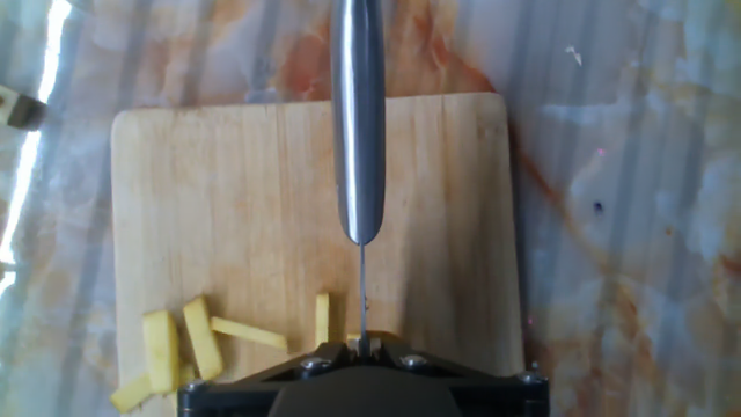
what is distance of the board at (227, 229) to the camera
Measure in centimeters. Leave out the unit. 30.7
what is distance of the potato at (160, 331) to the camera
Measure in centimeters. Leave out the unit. 30.0
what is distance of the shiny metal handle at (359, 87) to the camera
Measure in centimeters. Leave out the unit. 15.0
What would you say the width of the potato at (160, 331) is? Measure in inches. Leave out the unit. 0.7
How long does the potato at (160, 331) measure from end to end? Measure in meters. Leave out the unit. 0.045
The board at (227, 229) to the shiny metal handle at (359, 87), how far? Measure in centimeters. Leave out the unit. 18.3
